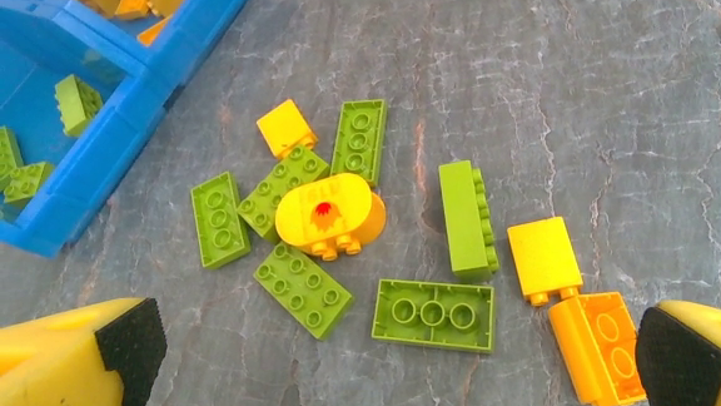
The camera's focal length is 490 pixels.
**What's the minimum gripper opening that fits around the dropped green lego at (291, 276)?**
3.0 cm

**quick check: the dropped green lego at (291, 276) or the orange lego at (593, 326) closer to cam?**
the orange lego

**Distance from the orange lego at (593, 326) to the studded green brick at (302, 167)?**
20.0 cm

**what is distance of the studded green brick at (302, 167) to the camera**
33.5 cm

